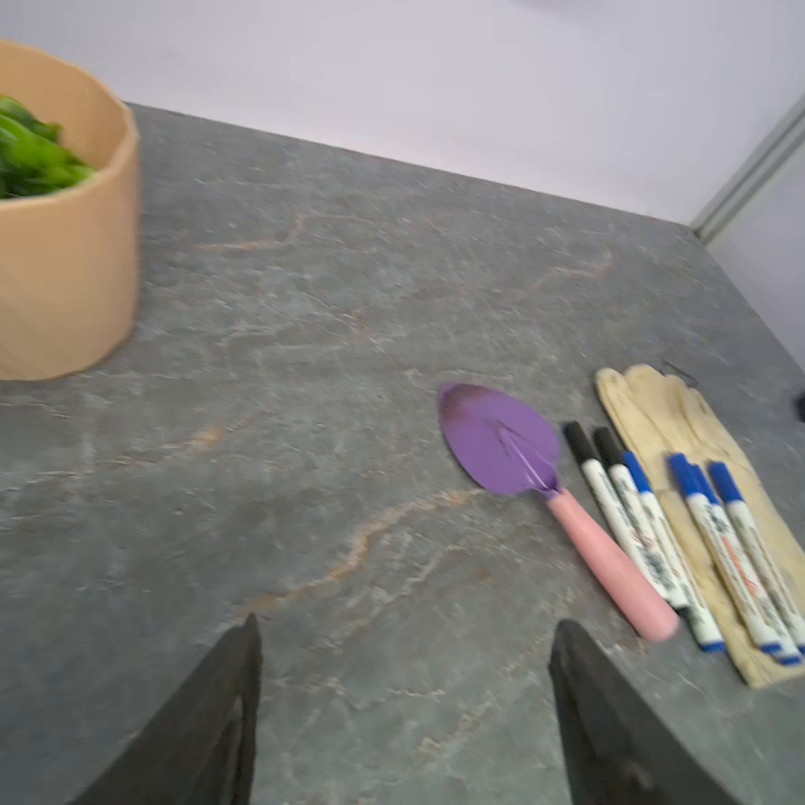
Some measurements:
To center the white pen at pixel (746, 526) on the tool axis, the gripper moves 281 millimetres to the right and 159 millimetres down.
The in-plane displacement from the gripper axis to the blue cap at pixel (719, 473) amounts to 277 millimetres to the right and 138 millimetres down.
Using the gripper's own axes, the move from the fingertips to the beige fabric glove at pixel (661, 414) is 244 millimetres to the right, 109 millimetres down and 293 millimetres forward.
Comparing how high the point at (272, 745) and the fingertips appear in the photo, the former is lower.
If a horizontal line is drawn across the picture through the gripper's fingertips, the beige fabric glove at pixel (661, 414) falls above it.
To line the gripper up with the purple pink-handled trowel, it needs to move 80 millimetres to the right.
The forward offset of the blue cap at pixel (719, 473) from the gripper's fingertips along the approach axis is 250 millimetres.
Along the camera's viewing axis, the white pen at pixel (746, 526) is 358 millimetres out.
